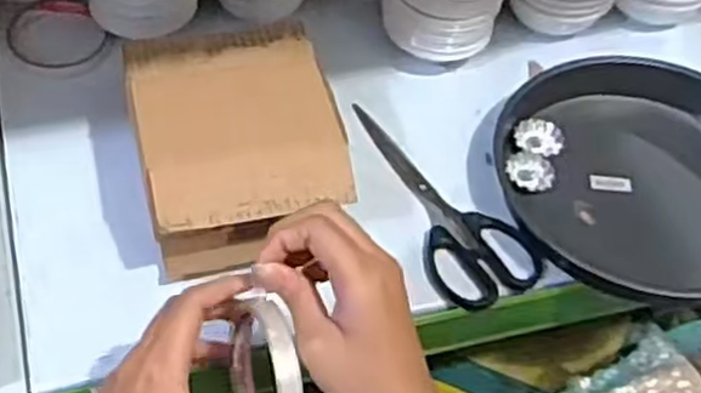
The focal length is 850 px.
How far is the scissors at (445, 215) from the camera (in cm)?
62.3
